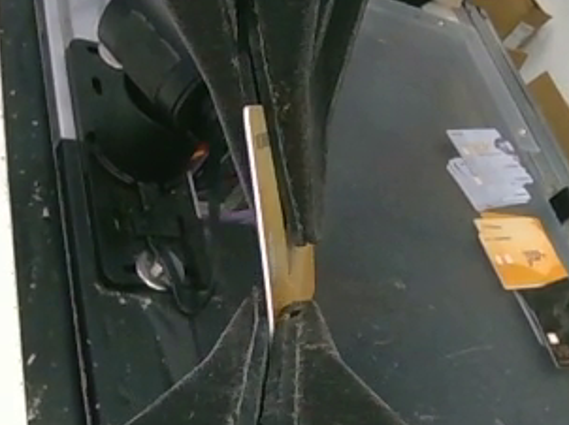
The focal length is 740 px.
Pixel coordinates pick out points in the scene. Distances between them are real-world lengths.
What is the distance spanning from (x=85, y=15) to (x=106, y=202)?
0.583 feet

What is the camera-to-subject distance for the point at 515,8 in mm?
2606

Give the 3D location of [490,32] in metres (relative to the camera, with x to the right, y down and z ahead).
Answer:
(0.269, -0.234, 0.951)

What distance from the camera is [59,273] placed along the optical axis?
421 mm

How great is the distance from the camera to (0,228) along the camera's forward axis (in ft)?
1.366

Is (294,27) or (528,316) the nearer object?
(294,27)

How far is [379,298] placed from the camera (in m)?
0.541

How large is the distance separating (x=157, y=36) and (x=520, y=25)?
8.075 ft

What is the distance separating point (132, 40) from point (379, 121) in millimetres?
337

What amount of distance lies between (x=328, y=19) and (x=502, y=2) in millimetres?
2701

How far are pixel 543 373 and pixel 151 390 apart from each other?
342mm

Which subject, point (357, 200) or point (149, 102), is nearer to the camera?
point (149, 102)

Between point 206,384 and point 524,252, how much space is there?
62.2cm

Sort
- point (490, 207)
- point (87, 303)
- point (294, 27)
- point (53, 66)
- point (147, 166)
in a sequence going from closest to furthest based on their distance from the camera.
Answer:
point (294, 27) < point (87, 303) < point (147, 166) < point (53, 66) < point (490, 207)

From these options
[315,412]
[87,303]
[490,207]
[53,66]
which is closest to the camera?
[315,412]

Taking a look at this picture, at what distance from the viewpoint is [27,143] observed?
1.521 ft

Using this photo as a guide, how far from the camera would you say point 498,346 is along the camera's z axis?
1.904 ft

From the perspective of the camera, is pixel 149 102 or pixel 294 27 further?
pixel 149 102

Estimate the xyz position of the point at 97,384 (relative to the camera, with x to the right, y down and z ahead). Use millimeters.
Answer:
(-99, 91, 392)

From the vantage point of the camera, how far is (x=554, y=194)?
2.561 ft

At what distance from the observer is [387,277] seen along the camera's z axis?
559 millimetres

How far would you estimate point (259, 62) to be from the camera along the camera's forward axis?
0.448ft

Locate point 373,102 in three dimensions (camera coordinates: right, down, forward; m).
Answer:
(0.085, -0.104, 0.698)
